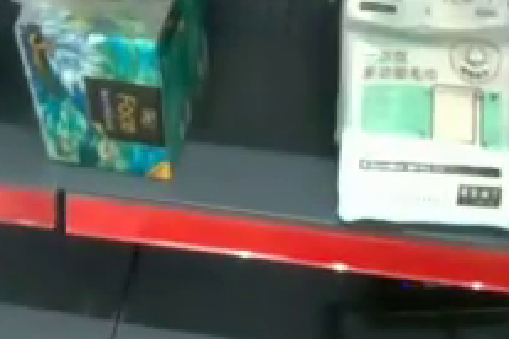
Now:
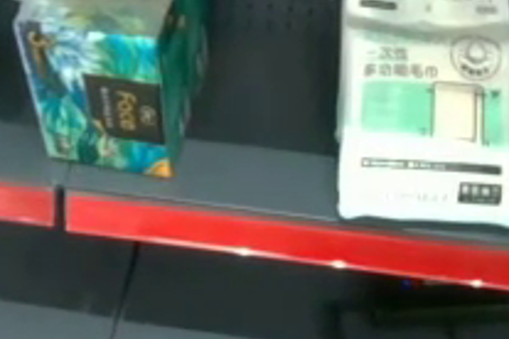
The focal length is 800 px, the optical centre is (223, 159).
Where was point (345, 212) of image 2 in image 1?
[345, 215]
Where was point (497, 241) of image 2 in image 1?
[497, 244]
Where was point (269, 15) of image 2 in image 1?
[269, 18]
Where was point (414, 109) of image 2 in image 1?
[413, 111]
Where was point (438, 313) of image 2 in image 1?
[438, 315]
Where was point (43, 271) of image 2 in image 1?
[43, 274]
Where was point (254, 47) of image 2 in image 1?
[254, 50]
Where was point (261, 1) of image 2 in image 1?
[261, 4]
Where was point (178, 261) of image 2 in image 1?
[178, 264]
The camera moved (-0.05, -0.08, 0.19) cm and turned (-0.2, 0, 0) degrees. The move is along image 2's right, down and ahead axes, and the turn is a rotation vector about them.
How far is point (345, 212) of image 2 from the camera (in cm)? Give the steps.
Match in image 1: (345, 215)
Lens distortion: small
With the camera's turn undone = (345, 215) rotated by (0.2, 0, 0) degrees = (345, 212)
Shift in x = 345 - 345 = 0 px, too small to triangulate
Estimated depth ≈ 76.0 cm
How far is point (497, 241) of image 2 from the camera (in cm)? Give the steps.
Match in image 1: (497, 244)
Lens distortion: small
With the camera's turn undone = (497, 244) rotated by (0.2, 0, 0) degrees = (497, 241)
Shift in x = 497 - 497 = 0 px, too small to triangulate
Estimated depth ≈ 75.6 cm
